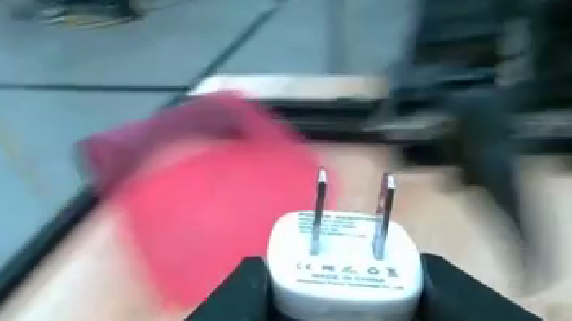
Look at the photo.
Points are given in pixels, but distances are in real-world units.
Euclidean point x=256, y=4–point x=119, y=233 - 356 cm
point x=242, y=299 camera range - 8 cm
farther target (point x=302, y=305, point x=245, y=137) - Point x=245, y=137
estimated depth of point x=119, y=233 - 55 cm
depth of point x=256, y=4 - 390 cm
point x=100, y=36 observed depth - 389 cm
dist point x=100, y=36 to point x=302, y=305 - 414 cm
